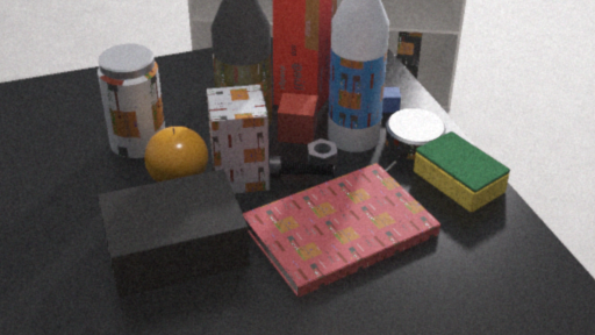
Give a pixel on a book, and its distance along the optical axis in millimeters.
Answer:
(338, 228), 957 millimeters

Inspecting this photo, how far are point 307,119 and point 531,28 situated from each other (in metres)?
1.942

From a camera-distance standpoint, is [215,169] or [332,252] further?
[215,169]

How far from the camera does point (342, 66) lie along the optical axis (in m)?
1.027

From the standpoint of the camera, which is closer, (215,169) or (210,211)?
(210,211)

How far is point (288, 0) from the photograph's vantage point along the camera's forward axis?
1.076 m

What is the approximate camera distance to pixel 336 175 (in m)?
1.065

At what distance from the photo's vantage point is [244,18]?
969mm

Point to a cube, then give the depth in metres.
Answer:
(391, 99), 1.168 metres

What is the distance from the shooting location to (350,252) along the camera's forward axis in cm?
92.5

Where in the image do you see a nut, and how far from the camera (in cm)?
[322, 152], 109.9 cm

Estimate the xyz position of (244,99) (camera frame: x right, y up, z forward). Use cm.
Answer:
(-6.7, 8.6, 99.1)

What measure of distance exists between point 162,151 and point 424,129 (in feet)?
1.192

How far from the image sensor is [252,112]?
38.17 inches

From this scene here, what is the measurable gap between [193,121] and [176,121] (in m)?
0.025

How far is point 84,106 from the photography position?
118.8 centimetres

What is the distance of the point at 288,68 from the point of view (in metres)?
1.145

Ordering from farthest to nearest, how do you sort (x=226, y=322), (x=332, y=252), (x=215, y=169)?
(x=215, y=169) → (x=332, y=252) → (x=226, y=322)

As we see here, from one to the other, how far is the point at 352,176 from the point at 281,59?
0.221 metres

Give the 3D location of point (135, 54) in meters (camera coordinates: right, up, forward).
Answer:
(-0.212, 0.148, 1.030)

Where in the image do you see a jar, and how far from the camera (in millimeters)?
[130, 98], 1021 millimeters
